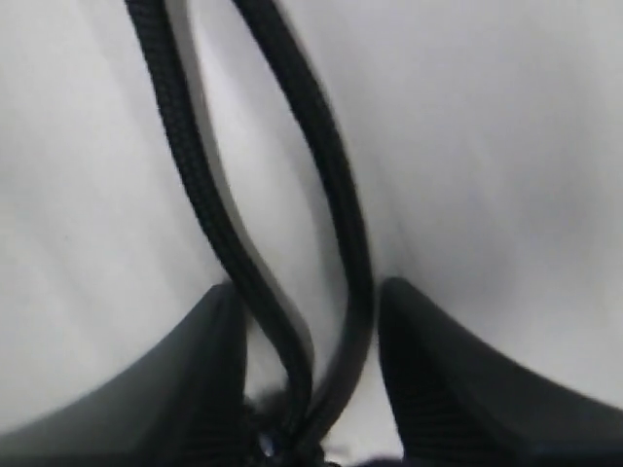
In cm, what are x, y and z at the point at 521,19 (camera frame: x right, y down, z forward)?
(4.2, -3.8, 9.5)

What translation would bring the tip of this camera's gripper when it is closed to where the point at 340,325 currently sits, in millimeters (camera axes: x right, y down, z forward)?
(6, -2, 7)

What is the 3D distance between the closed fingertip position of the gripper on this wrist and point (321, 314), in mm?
8

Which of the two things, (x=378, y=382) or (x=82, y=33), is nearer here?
(x=82, y=33)

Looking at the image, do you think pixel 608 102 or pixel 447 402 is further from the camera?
pixel 608 102

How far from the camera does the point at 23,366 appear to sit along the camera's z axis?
0.14 metres

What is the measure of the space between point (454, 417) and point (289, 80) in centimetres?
7.1

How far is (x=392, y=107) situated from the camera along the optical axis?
104mm

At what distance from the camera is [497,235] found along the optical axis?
0.373 feet

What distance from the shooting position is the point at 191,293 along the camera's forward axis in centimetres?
12.5

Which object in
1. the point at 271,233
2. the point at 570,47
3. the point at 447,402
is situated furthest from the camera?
the point at 271,233

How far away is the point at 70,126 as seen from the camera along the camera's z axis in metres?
0.11

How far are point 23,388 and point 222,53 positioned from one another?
0.379 feet

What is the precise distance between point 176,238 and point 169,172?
1.7cm

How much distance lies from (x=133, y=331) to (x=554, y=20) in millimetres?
124

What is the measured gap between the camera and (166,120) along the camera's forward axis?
0.10 m

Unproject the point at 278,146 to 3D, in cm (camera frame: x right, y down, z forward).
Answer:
(-0.7, -1.5, 10.9)

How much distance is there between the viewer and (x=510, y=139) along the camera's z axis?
0.343 ft

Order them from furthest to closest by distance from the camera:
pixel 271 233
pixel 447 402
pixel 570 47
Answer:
pixel 271 233, pixel 570 47, pixel 447 402

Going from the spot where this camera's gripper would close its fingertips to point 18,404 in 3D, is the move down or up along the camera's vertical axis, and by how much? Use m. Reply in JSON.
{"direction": "down", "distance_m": 0.026}

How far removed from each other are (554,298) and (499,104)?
0.168 feet

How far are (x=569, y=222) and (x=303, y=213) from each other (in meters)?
0.06

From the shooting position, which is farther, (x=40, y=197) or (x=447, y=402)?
(x=40, y=197)

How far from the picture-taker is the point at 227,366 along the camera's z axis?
0.313 feet

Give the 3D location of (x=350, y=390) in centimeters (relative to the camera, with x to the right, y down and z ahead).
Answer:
(1.1, 4.9, 13.2)

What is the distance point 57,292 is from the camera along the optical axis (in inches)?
5.05

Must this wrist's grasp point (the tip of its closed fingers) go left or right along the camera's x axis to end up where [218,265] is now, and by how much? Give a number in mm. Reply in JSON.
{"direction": "left", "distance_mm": 25}
